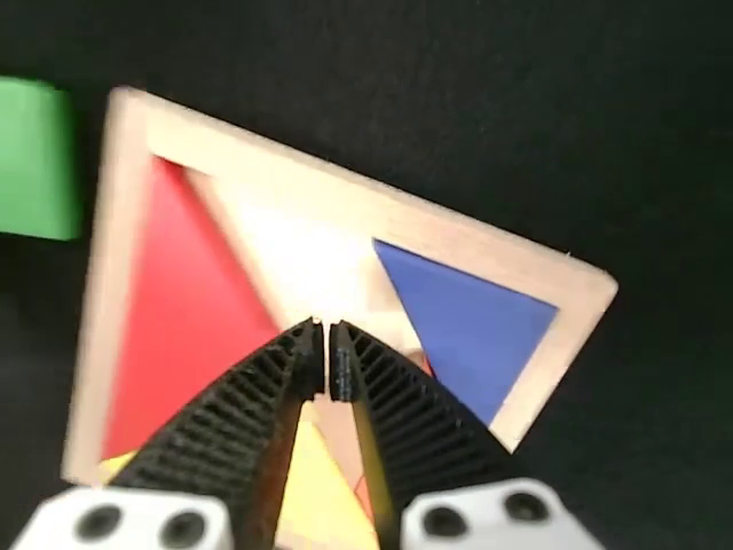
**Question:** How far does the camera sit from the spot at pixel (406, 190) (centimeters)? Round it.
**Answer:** 13 centimeters

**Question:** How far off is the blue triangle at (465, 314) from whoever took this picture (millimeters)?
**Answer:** 138 millimeters

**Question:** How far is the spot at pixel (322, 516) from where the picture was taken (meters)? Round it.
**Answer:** 0.17 meters

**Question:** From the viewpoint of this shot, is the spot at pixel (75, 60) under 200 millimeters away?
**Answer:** yes

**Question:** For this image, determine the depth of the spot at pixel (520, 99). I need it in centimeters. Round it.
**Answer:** 12 centimeters

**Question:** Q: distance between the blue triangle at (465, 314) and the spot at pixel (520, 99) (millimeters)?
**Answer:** 55 millimeters

